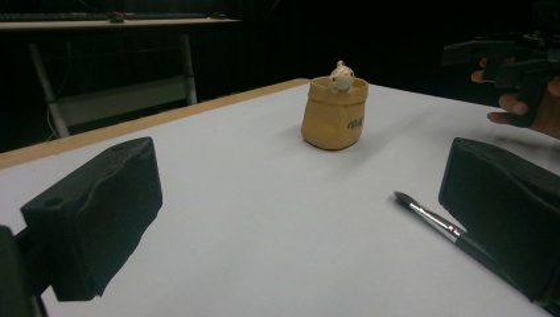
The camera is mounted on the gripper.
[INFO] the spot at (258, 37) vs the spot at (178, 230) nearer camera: The spot at (178, 230).
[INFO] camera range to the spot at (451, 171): 86 mm.
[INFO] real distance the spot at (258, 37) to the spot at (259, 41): 39 mm.
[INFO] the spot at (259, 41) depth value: 2719 mm.
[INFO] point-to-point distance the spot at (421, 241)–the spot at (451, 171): 169 mm.
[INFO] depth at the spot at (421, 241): 230 mm.
